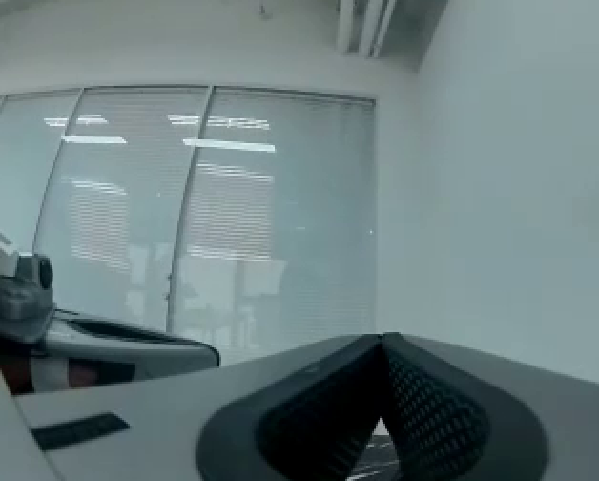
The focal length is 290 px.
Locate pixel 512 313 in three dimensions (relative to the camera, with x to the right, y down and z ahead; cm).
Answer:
(58.3, 23.6, 67.1)

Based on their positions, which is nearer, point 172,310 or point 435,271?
point 435,271

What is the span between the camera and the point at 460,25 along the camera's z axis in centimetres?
95.9

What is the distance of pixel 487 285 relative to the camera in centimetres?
81.7

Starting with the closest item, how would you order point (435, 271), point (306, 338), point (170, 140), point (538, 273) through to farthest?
point (538, 273) < point (435, 271) < point (306, 338) < point (170, 140)

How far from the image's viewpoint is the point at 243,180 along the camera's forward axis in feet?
5.492

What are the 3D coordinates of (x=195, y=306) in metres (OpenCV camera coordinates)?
(-0.564, 0.356, 1.609)

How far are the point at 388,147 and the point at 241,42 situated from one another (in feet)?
4.285

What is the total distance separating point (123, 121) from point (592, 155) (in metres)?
2.402

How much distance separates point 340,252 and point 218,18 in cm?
197.2

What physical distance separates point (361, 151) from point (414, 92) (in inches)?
23.16

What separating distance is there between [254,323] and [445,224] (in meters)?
1.086

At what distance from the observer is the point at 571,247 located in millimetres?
451

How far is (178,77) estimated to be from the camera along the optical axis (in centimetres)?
181.5

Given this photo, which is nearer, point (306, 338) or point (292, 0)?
point (306, 338)

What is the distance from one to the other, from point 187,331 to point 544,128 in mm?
1798

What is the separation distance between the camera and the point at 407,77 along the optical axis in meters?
1.648

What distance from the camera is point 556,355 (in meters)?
0.484

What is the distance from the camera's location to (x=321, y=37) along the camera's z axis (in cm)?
175.6

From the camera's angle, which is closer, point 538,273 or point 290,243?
point 538,273

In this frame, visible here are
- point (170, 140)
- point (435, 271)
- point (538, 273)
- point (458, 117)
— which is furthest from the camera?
point (170, 140)

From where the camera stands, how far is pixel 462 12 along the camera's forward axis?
0.925 m

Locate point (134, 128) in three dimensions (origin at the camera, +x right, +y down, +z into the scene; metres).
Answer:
(-1.123, -0.681, 1.801)
